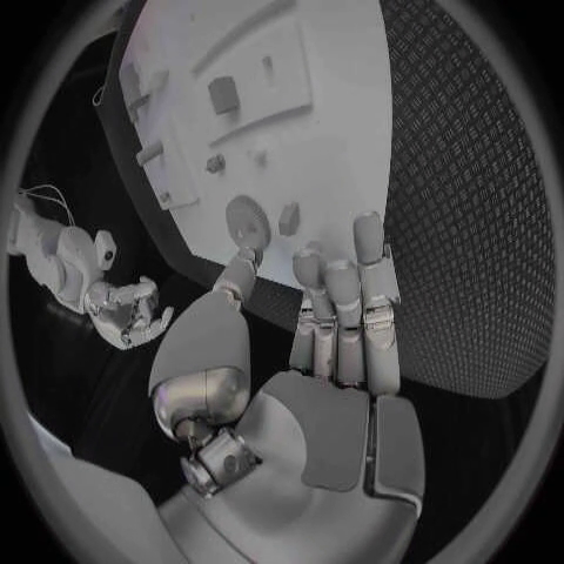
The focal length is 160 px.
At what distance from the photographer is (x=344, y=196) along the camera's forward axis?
0.113 m

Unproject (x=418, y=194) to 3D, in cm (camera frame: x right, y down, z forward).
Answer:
(9.8, -5.1, 8.3)

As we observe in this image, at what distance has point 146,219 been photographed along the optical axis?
1.475ft

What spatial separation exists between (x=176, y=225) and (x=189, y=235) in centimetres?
6.2

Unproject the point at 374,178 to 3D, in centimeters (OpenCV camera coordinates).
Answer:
(6.5, -5.9, 9.3)

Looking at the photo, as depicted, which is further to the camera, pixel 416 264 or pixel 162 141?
pixel 162 141

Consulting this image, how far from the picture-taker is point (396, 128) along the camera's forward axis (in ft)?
0.221

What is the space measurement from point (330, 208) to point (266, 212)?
0.227 ft

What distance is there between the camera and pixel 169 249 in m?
0.466

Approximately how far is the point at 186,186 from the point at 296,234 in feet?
0.553

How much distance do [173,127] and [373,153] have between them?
0.226 m

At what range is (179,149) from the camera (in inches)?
6.02

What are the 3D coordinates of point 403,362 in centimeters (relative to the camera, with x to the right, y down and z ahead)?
(18.4, 9.9, 18.9)

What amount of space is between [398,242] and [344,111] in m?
0.093

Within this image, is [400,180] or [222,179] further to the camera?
[222,179]

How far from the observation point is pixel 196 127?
12.6 centimetres

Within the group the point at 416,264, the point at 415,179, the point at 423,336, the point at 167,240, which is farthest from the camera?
the point at 167,240

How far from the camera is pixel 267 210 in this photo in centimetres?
15.9

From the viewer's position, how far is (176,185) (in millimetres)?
190

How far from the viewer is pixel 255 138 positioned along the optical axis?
0.114 metres

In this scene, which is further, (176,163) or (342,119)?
(176,163)

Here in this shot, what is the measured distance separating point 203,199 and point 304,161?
15.9cm

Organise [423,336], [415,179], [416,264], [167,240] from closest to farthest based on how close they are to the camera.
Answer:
[415,179] < [416,264] < [423,336] < [167,240]
